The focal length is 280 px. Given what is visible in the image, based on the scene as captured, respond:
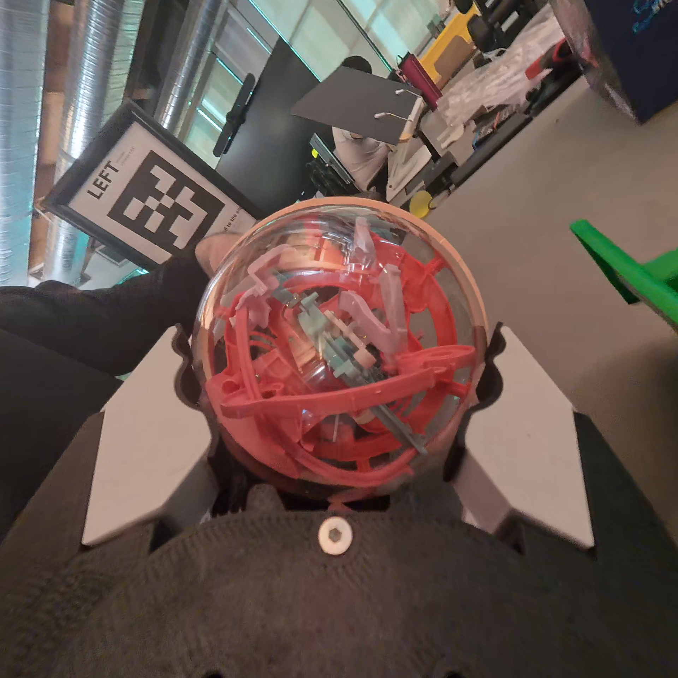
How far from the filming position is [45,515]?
0.055 metres

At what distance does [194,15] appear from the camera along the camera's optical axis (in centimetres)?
313.6

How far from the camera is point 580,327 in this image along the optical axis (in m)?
0.193

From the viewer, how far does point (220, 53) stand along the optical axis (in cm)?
383.5

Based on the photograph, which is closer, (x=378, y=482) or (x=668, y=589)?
(x=668, y=589)

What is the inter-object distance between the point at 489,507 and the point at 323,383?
0.221 ft

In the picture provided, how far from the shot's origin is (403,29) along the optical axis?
3560mm

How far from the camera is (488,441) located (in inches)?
2.77

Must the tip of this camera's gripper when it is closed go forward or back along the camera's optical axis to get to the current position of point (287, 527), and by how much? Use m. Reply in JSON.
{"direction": "back", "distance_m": 0.102}

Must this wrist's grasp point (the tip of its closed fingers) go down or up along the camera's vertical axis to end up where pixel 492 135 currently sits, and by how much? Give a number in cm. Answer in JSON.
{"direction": "up", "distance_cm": 33.8}

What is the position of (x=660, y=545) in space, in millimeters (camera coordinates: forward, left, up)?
(52, -59, -38)

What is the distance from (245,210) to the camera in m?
0.619

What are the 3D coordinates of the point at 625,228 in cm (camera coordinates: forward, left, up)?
(20.9, -21.0, 8.1)

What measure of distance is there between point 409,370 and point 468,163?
1.780ft

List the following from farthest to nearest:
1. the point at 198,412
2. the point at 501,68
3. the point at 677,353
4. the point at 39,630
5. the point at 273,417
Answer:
1. the point at 501,68
2. the point at 677,353
3. the point at 273,417
4. the point at 198,412
5. the point at 39,630

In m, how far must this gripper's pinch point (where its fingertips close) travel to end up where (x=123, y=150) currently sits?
0.634

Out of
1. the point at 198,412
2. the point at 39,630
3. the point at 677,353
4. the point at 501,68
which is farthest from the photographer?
the point at 501,68

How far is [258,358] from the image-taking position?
11.7 centimetres

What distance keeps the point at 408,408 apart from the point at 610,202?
0.266m

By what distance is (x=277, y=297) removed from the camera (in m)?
0.124

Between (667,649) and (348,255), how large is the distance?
12.7cm

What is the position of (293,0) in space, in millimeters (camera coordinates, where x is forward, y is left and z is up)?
(3494, 557, 4162)

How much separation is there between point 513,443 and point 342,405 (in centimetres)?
5.2

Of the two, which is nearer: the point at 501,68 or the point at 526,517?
the point at 526,517

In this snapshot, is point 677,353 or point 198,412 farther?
point 677,353

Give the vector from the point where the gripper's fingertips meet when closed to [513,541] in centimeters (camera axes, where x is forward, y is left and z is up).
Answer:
(-9.6, -3.4, -5.5)

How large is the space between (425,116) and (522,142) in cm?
111.2
